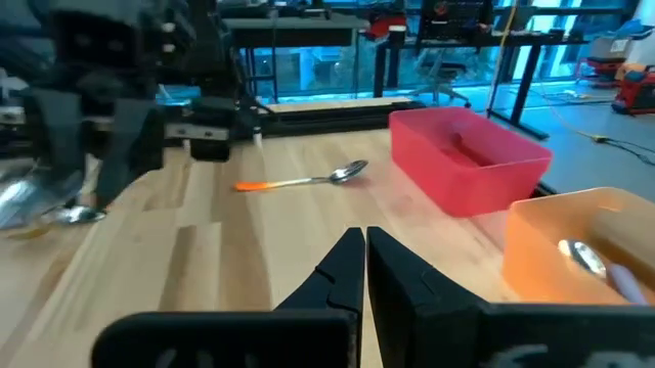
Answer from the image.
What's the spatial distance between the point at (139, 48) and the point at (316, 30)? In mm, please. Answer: 710 mm
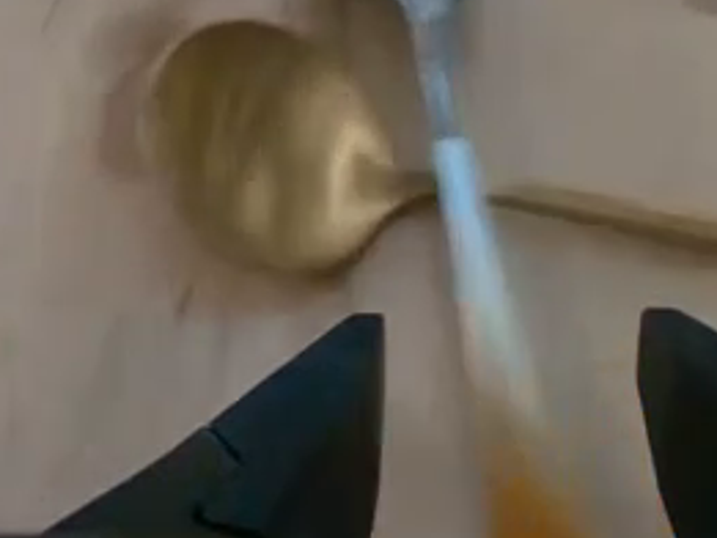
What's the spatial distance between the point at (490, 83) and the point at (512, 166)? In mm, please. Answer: 17 mm
